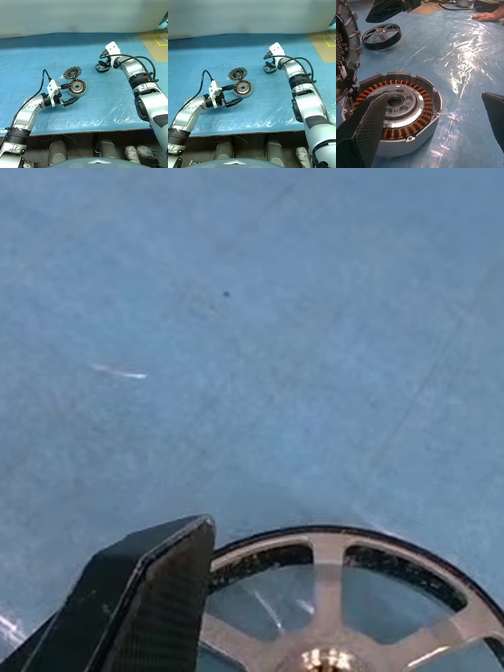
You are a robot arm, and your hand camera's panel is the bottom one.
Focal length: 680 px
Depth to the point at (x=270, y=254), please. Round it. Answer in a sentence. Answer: The distance from the camera to the point at (x=270, y=254) is 21 centimetres.
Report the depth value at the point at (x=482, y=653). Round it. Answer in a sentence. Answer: From the viewpoint of this photo, the point at (x=482, y=653) is 14 centimetres away.
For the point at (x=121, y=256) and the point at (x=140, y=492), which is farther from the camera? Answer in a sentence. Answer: Between the point at (x=121, y=256) and the point at (x=140, y=492), the greater distance from the camera belongs to the point at (x=121, y=256).
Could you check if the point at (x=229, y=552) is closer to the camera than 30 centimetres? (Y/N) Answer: Y
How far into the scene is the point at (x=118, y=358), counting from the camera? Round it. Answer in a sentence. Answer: Along the camera's viewing axis, the point at (x=118, y=358) is 19 centimetres out.
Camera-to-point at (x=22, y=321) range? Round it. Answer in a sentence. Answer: The range from the camera to the point at (x=22, y=321) is 19 centimetres.
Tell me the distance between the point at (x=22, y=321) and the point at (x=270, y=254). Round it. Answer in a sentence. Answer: The distance of the point at (x=22, y=321) from the point at (x=270, y=254) is about 7 centimetres.
